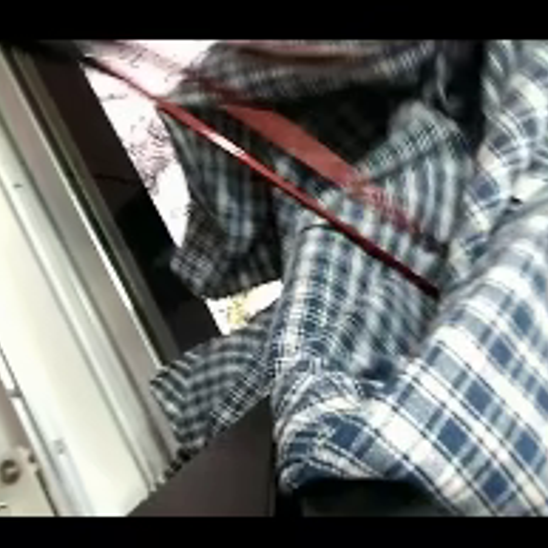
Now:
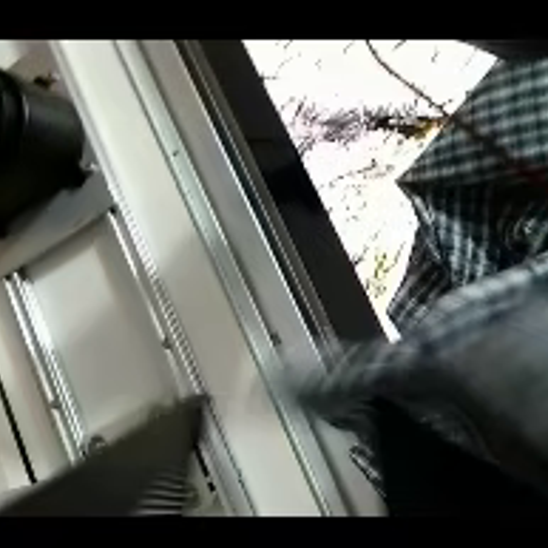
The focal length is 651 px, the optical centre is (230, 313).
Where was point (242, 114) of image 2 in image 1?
[89, 143]
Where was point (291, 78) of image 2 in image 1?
[134, 102]
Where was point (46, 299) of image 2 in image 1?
out of view
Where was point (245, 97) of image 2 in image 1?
[91, 125]
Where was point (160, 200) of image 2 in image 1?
[4, 238]
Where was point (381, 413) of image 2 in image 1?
on the gripper
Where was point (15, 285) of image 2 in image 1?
out of view
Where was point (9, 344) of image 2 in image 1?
out of view
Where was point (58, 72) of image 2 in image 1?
out of view
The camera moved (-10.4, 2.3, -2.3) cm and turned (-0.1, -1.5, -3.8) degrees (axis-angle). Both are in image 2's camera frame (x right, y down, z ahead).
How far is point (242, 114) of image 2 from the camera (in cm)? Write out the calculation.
In image 1: (89, 143)
Lens distortion: small
Corrected for the turn = (89, 143) rotated by (0.1, 1.5, 3.8) degrees = (118, 134)
Parallax in x = 118 - 242 = -124 px
Pixels from centre = 118 - 230 = -112 px
Depth = (focal length * move right - pixels from centre * move ahead) / parallax = (651 * (-10.4) - (-112) * (-2.3)) / (-124) = (-6770.4 - 257.6) / (-124) = -7028 / (-124) = 56.7 cm
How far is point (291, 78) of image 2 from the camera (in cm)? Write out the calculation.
In image 1: (134, 102)
Lens distortion: small
Corrected for the turn = (134, 102) rotated by (0.1, 1.5, 3.8) degrees = (165, 96)
Parallax in x = 165 - 291 = -126 px
Pixels from centre = 165 - 230 = -65 px
Depth = (focal length * move right - pixels from centre * move ahead) / parallax = (651 * (-10.4) - (-65) * (-2.3)) / (-126) = (-6770.4 - 149.5) / (-126) = -6919.9 / (-126) = 54.9 cm
